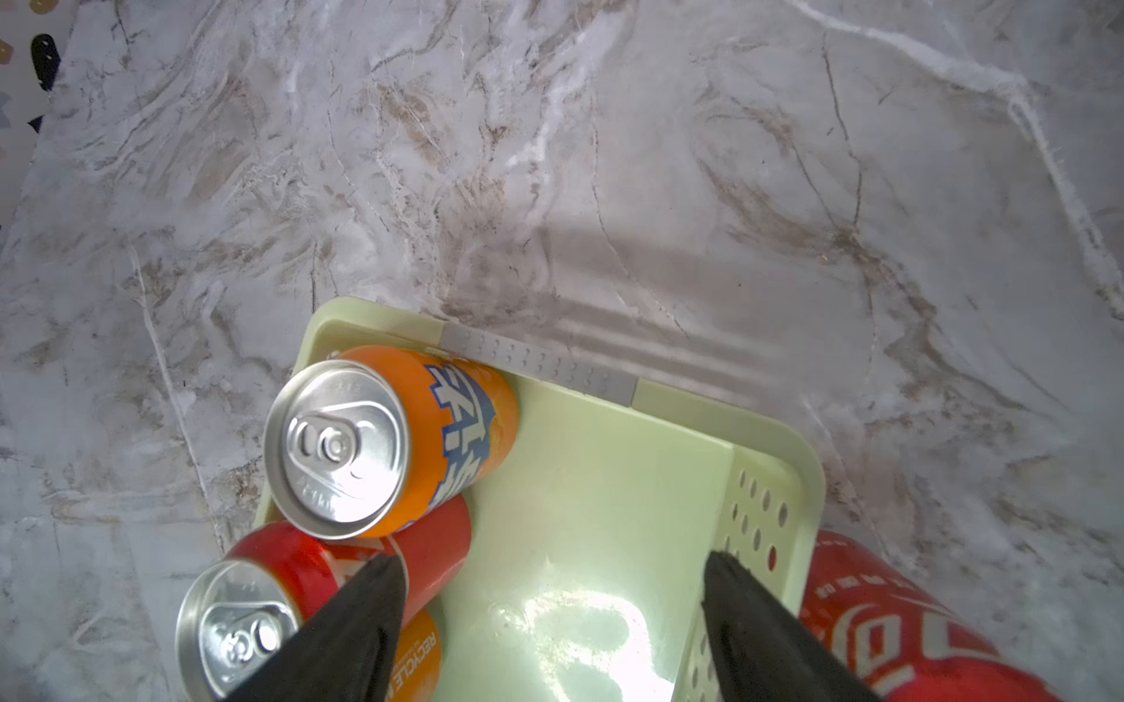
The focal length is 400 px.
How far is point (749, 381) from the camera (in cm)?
20.9
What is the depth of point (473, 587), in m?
0.23
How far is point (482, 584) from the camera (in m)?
0.23
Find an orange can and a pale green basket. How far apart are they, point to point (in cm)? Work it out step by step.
Orange can: at (392, 425), depth ≈ 12.7 cm
Pale green basket: at (641, 476), depth ≈ 21.5 cm
Gap in the image plane ≈ 10.8 cm
Depth gap = 21.5 − 12.7 = 8.8 cm
Distance = √(gap in the image plane² + depth gap²) = √(10.8² + 8.8²) = 13.9 cm
